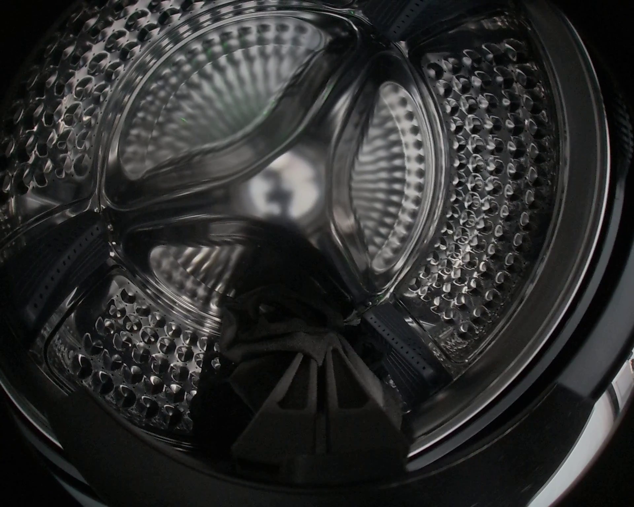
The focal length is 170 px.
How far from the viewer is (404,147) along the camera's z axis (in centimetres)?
21.7

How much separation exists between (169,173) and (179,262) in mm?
109

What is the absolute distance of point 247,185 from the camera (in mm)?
158

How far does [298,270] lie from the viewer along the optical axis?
0.763ft

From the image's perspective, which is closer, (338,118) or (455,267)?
(338,118)

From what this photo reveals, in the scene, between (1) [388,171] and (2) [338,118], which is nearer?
(2) [338,118]

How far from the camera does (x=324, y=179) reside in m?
0.180

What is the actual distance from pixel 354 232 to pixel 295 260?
0.091m

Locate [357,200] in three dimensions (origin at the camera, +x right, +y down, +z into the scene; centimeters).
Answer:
(5.3, -6.9, 21.7)

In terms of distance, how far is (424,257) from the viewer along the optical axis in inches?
10.69

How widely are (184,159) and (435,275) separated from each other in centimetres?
37.4

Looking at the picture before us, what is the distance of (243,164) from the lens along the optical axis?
14.6 cm

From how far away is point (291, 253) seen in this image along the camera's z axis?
0.218 m

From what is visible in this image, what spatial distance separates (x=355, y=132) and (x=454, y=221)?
206mm

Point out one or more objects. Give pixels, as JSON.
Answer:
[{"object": "drum", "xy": [489, 165]}]

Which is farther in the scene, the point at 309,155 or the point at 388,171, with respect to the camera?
the point at 388,171

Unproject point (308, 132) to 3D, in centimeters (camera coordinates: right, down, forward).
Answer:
(-0.8, -11.9, 14.8)

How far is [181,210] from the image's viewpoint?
6.16 inches
